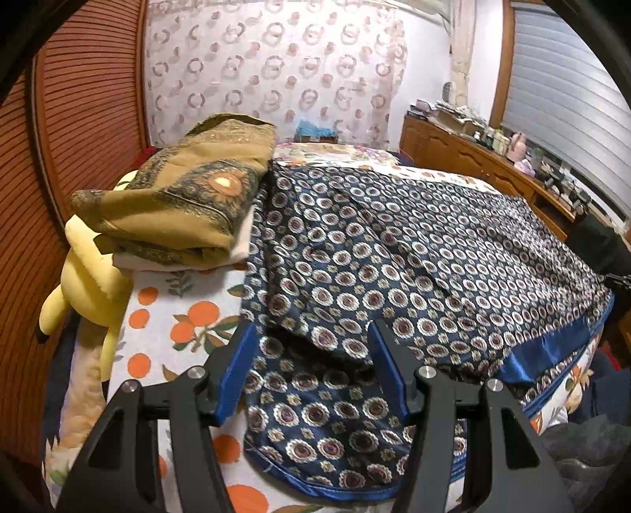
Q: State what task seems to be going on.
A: Folding or arranging cloth on a bed
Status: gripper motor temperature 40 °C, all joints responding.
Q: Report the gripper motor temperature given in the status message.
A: The gripper motor temperature is 40 °C.
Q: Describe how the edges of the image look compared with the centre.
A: Dark, curved corners with wide-angle distortion
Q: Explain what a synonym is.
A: A synonym is a word that has the same or nearly the same meaning as another word.
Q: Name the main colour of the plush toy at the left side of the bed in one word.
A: Yellow
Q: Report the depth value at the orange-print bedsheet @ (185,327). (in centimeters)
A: Around 15.1 cm.
